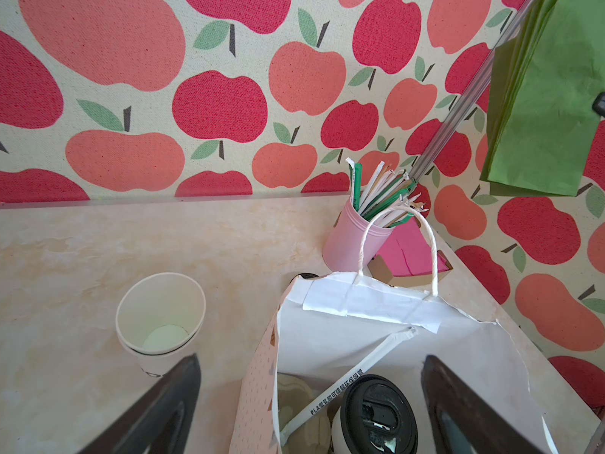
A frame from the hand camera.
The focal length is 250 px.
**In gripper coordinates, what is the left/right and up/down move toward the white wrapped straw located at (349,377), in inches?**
Right 1.8in, down 8.0in

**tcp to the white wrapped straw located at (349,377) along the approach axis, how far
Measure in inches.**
Roughly 5.1in

